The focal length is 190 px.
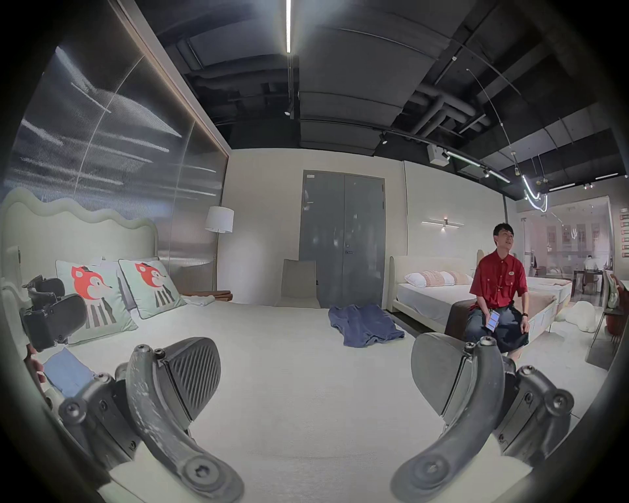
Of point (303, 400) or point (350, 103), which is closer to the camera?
point (303, 400)

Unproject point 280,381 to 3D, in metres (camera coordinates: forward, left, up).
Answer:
(0.479, 0.104, -0.400)

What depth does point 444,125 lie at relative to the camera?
2701mm

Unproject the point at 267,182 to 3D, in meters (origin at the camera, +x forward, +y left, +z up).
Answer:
(2.898, 0.784, 1.147)

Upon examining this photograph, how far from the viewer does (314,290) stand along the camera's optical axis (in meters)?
1.957

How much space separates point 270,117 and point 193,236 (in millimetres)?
2606

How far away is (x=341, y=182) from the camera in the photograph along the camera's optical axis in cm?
298.4

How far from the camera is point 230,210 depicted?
7.148ft

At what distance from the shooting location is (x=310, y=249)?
9.590ft

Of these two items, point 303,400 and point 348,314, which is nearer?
point 303,400

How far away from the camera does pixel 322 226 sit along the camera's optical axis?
9.668ft

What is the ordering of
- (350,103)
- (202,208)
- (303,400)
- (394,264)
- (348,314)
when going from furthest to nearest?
1. (394,264)
2. (202,208)
3. (350,103)
4. (348,314)
5. (303,400)

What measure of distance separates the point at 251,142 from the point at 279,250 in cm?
205.5

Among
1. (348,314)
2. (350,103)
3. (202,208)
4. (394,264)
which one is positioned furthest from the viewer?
(394,264)

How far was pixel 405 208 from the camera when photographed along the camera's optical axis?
3.045 metres

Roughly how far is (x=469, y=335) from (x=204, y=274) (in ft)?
10.089

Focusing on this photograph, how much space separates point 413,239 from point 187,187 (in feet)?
11.671

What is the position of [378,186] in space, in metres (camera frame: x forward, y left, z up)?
(3.027, -1.124, 1.144)

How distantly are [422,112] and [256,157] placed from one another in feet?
10.371

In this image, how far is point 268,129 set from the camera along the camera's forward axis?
9.555 feet

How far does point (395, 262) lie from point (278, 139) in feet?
9.689

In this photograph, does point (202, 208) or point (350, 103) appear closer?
point (350, 103)

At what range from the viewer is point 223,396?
36.6cm
